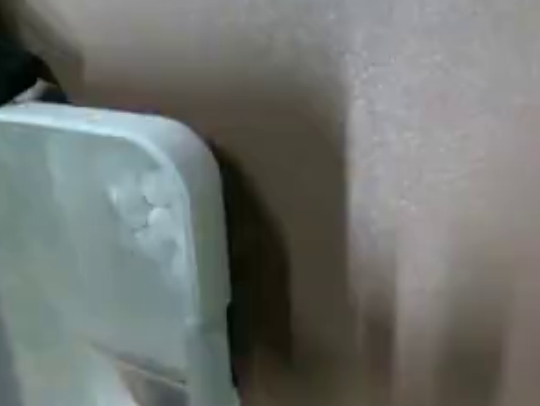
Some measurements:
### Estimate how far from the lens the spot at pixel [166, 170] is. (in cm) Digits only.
13.8

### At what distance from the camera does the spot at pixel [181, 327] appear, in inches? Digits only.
6.0

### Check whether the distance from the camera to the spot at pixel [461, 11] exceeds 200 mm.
no

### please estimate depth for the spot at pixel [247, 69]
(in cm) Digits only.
14.0

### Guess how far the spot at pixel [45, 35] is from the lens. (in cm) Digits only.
16.9

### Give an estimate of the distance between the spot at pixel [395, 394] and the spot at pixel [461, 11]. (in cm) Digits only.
7.6

